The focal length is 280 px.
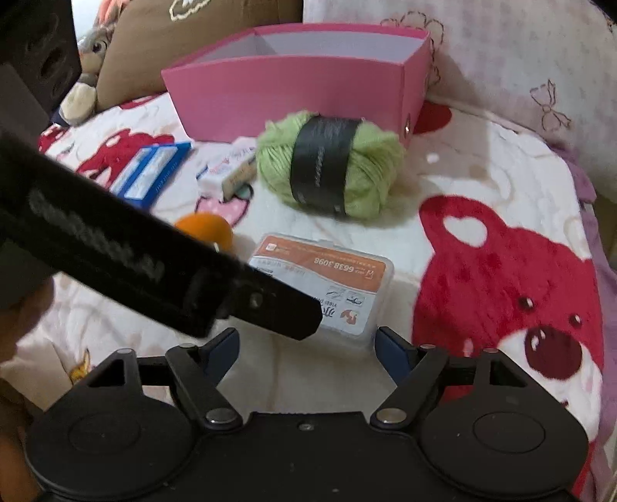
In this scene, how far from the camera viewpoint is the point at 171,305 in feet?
0.204

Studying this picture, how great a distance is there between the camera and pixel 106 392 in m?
0.056

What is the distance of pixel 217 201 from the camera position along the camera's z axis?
261 millimetres

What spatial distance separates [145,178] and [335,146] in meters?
0.230

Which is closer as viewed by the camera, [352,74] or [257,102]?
[352,74]

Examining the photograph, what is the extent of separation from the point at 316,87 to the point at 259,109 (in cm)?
7.2

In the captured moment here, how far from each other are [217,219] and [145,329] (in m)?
0.099

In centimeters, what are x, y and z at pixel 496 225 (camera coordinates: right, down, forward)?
(15.7, -3.5, 19.7)

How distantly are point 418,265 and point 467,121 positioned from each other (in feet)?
0.843

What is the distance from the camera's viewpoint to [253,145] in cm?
27.9

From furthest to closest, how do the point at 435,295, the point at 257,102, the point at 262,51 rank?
the point at 262,51
the point at 257,102
the point at 435,295

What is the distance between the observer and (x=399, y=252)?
0.197 metres

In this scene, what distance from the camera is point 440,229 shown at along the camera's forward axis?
203 mm

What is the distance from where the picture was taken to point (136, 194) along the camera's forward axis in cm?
27.3

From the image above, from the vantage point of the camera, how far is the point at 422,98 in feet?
0.930

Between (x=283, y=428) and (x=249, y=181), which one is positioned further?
(x=249, y=181)

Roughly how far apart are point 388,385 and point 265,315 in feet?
0.311

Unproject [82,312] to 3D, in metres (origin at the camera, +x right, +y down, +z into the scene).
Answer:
(-0.201, 0.040, 0.200)

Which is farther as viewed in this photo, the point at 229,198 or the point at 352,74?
the point at 229,198

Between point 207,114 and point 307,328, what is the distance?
0.981ft

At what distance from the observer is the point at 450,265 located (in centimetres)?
18.3

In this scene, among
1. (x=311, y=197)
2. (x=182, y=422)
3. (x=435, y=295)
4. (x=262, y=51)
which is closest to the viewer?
(x=182, y=422)

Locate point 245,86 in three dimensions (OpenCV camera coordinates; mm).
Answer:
(-58, -178, 237)
